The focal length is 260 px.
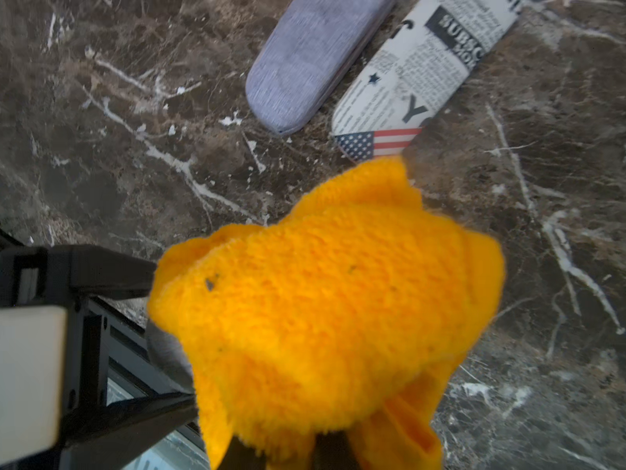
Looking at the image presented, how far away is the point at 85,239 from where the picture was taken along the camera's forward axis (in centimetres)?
27.9

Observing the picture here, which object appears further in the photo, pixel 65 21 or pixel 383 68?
pixel 65 21

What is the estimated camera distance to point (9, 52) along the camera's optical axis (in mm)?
307

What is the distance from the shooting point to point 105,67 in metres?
0.28

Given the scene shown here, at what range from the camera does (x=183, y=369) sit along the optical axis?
145mm

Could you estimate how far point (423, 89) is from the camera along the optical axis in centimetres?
19.2

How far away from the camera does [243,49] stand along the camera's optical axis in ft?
0.82

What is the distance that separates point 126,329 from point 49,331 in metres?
0.26

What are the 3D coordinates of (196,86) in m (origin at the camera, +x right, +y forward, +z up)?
(-0.119, 0.258, 0.141)

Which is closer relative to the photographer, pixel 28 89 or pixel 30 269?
pixel 30 269

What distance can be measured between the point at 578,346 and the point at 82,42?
0.55 metres

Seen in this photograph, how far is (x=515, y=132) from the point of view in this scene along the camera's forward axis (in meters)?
0.21

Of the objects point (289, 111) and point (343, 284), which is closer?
point (343, 284)

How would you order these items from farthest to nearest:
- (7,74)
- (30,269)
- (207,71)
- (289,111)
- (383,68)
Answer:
(7,74) > (207,71) > (289,111) > (383,68) > (30,269)

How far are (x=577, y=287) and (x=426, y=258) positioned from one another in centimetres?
21.1

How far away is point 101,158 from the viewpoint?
0.909 feet

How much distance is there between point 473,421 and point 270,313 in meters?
0.23

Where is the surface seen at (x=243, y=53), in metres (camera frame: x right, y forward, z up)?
(-0.068, 0.250, 0.164)

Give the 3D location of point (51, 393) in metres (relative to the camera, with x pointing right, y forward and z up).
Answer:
(-0.062, 0.057, -0.035)

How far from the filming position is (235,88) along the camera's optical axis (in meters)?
0.25

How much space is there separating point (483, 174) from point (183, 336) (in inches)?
9.11

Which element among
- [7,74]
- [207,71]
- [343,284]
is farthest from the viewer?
[7,74]
